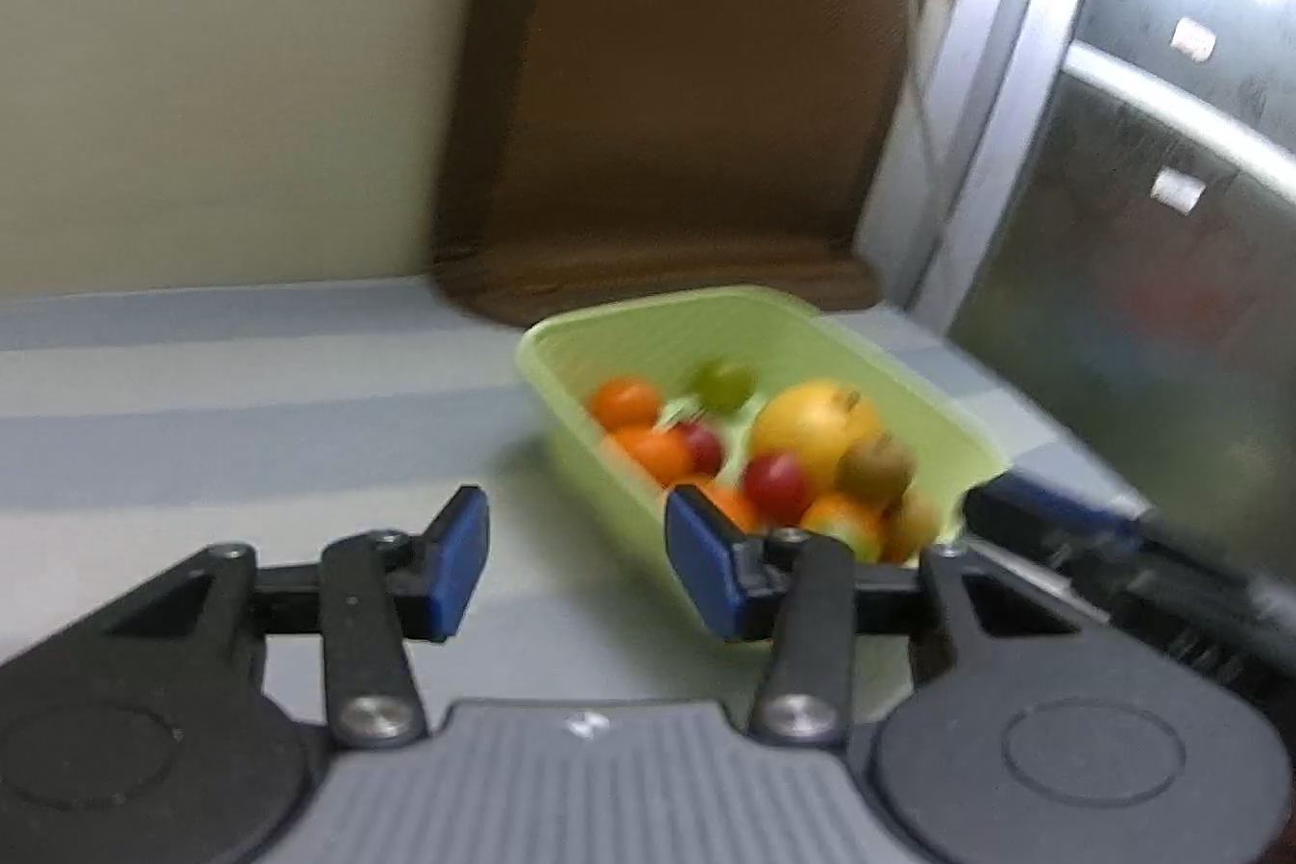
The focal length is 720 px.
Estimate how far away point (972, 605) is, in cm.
7.6
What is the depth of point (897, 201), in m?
0.61
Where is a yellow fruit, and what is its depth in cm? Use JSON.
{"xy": [818, 419], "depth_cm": 27.4}
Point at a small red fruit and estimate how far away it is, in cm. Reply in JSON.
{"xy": [774, 483], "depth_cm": 25.3}
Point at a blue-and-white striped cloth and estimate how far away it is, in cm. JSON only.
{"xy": [1, 466], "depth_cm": 21.8}
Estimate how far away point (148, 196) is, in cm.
33.8
